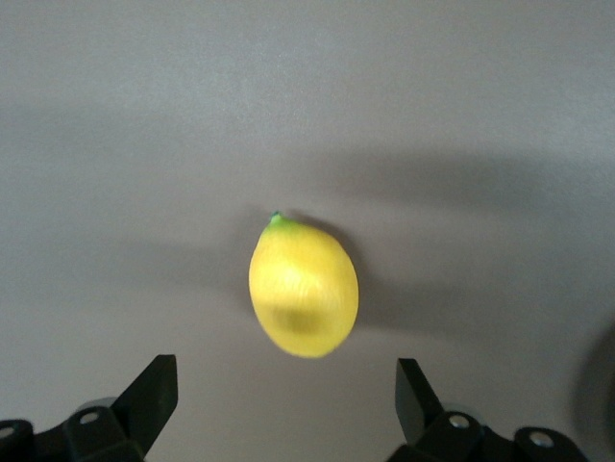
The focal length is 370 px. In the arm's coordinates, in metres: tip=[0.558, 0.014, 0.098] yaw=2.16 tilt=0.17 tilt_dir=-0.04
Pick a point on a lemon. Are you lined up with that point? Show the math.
Lemon: pixel (304, 286)
Going straight down, the gripper lands at: (300, 328)
Error right in the picture ≈ 0.004 m
Error up in the picture ≈ 0.025 m
Picture right, in the arm's axes = (cos(yaw), sin(yaw)) = (cos(2.16), sin(2.16)) = (-0.556, 0.831)
Picture up, in the arm's axes = (-sin(yaw), cos(yaw)) = (-0.831, -0.556)
Move = error right × picture right + error up × picture up = 0.004 × (-0.556, 0.831) + 0.025 × (-0.831, -0.556) = (-0.023, -0.011) m
Target = tip + move = (0.558, 0.014) + (-0.023, -0.011) = (0.535, 0.003) m
Distance to move = √((-0.023)² + (-0.011)²) = 0.025 m
Lined up (within 0.02 m)? 0.025 ≥ 0.02, so no
